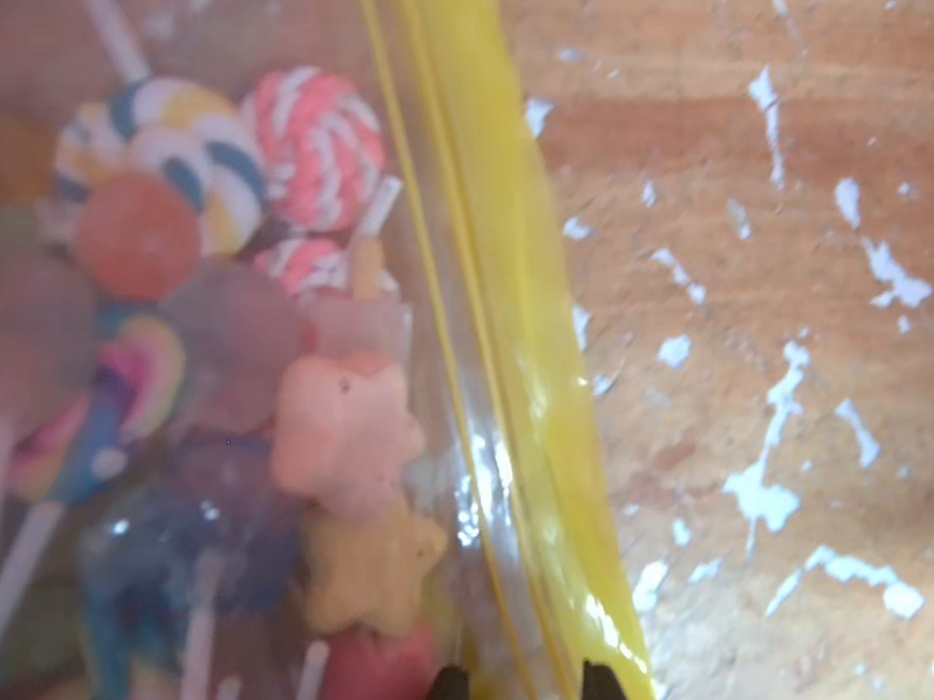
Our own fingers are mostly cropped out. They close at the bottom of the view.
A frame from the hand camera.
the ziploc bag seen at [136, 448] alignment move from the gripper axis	left 59 millimetres, up 36 millimetres
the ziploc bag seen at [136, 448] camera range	91 millimetres
